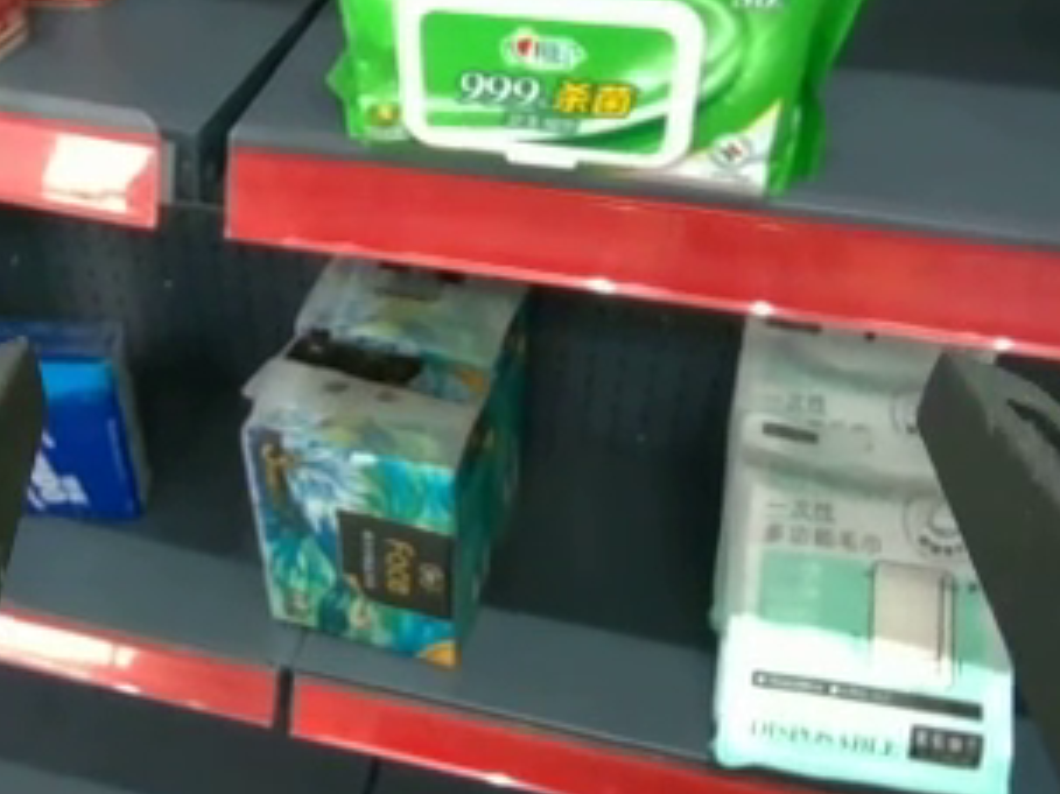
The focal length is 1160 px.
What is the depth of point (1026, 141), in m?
0.500
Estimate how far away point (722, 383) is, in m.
0.882
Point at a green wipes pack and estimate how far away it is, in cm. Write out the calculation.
Location: (589, 29)
Edge pixels: (344, 26), (841, 41)
Size in the image = √((841 − 344)² + (41 − 26)²) = 497 px
Physical size ≈ 18.7 cm
Depth = focal length × physical size ÷ size in the image = 1160 × 18.7 ÷ 497 = 43.6 cm
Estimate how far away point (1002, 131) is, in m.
0.505
